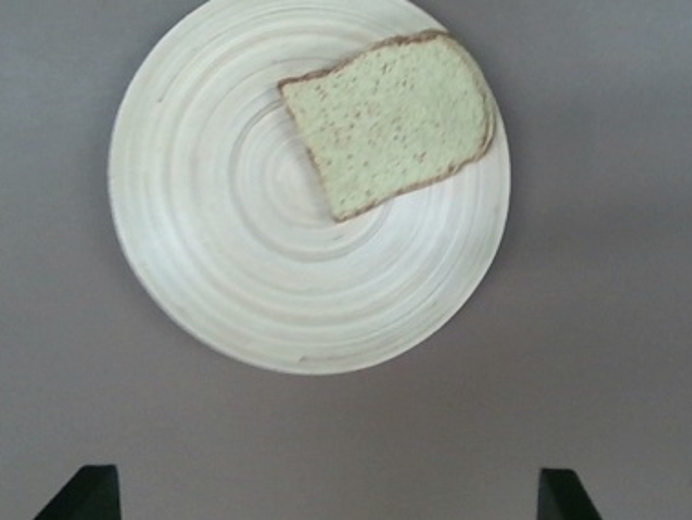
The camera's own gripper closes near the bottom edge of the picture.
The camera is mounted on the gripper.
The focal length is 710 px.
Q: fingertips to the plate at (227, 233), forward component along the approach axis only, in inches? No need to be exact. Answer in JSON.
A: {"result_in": 16}
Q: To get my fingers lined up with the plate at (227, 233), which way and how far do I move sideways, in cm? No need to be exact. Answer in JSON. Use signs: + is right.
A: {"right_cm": -11}
